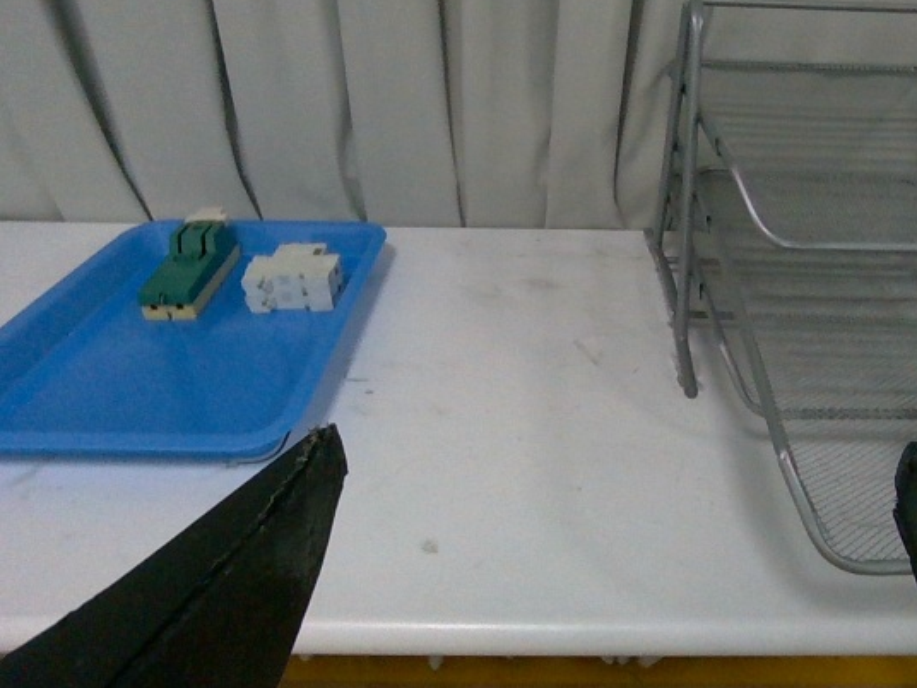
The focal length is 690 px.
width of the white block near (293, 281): 0.081 m.
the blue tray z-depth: 0.509 m.
